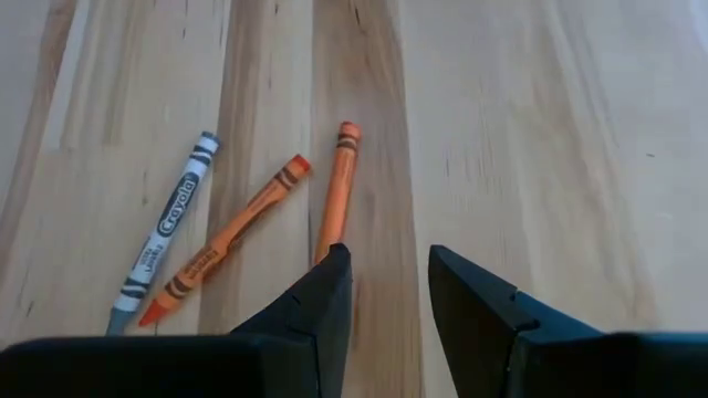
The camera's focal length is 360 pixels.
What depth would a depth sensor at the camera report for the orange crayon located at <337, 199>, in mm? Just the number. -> 150
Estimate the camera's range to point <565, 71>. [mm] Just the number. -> 162
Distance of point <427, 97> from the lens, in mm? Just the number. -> 164
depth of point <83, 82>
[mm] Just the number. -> 181
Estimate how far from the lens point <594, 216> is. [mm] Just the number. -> 143
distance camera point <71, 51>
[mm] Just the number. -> 187
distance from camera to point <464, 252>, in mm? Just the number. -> 143
